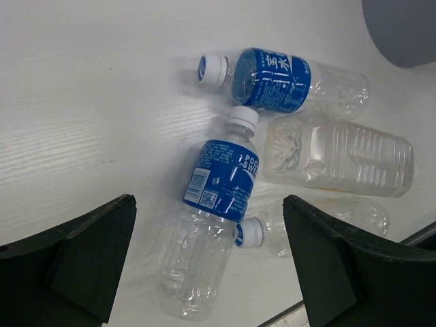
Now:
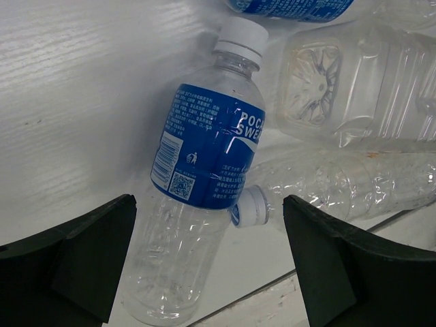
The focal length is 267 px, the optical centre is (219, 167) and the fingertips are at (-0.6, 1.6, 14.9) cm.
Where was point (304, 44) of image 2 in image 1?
[279, 125]
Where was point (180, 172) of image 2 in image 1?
[208, 190]
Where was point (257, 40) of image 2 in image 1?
[252, 118]
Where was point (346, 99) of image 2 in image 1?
[307, 151]
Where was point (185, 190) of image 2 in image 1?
[211, 202]
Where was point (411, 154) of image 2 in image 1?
[356, 198]
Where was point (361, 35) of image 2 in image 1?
[310, 116]
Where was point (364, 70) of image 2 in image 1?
[314, 135]
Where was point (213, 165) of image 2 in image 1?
[230, 185]
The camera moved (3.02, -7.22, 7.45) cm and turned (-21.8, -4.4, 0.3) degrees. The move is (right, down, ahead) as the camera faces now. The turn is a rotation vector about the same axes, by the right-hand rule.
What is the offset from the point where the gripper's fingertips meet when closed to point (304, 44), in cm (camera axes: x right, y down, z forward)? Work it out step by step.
Same point in image 1: (279, 125)
Lens distortion: small
Corrected for the turn = (279, 125) rotated by (21.8, 4.4, -0.3) degrees = (312, 5)
Disparity in y = 5 - 44 = -39 px
Pixels from centre = 5 - 167 = -162 px
Depth = (focal length * move down - pixels from centre * move ahead) / disparity = (267 * (-7.22) - (-162) * 7.45) / (-39) = (-1927.74 - (-1206.9)) / (-39) = -720.84 / (-39) = 18.5 cm
Right of the camera = (x - centre x) * depth / focal length = (304 - 219) * 18.5 / 267 = 5.9 cm
Down from the camera = (y - centre y) * depth / focal length = (44 - 167) * 18.5 / 267 = -8.5 cm
Offset = (right, down, depth) - fingertips = (5.9, -8.5, 18.5) - (-0.6, 1.6, 14.9) = (6.5, -10.1, 3.6) cm
Between the fingers? no
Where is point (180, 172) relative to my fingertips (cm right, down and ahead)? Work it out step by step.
Same point in image 1: (208, 190)
Lens distortion: small
Corrected for the turn = (208, 190) rotated by (21.8, 4.4, -0.3) degrees = (229, 86)
Disparity in y = 86 - 172 = -86 px
Pixels from centre = 86 - 167 = -81 px
Depth = (focal length * move down - pixels from centre * move ahead) / disparity = (267 * (-7.22) - (-81) * 7.45) / (-86) = (-1927.74 - (-603.45)) / (-86) = -1324.29 / (-86) = 15.4 cm
Right of the camera = (x - centre x) * depth / focal length = (180 - 219) * 15.4 / 267 = -2.2 cm
Down from the camera = (y - centre y) * depth / focal length = (172 - 167) * 15.4 / 267 = 0.3 cm
Offset = (right, down, depth) - fingertips = (-2.2, 0.3, 15.4) - (-0.6, 1.6, 14.9) = (-1.6, -1.3, 0.5) cm
Between the fingers? maybe
